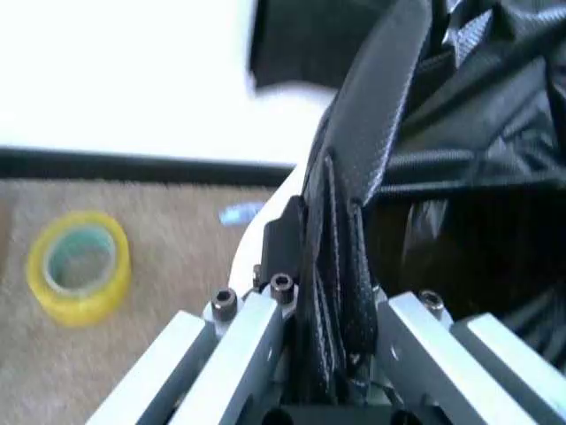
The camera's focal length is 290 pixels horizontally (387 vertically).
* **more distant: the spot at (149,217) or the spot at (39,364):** spot at (149,217)
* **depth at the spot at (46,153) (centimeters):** 44.0
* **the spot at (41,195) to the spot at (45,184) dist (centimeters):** 1.6
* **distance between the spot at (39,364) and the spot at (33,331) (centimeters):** 3.6
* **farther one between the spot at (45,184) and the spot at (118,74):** spot at (45,184)
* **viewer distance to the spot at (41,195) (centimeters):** 45.1
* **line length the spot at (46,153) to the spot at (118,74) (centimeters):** 16.3
